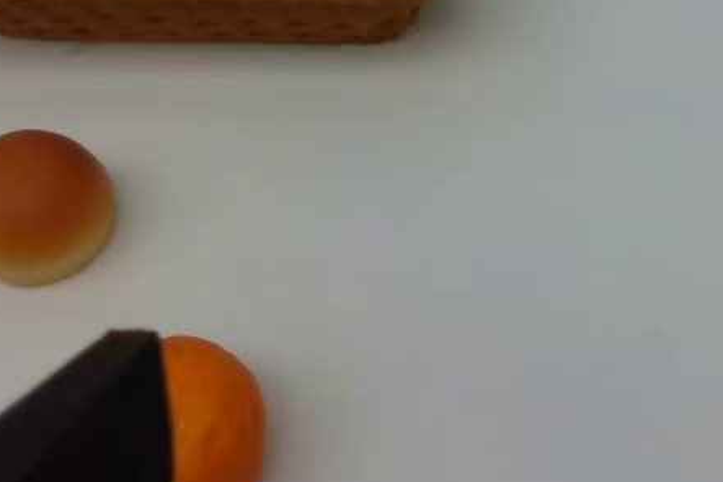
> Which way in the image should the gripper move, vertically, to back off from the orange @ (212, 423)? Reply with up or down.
up
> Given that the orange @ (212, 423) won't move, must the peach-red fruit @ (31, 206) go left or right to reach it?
right
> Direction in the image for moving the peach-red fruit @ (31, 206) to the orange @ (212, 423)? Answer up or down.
down
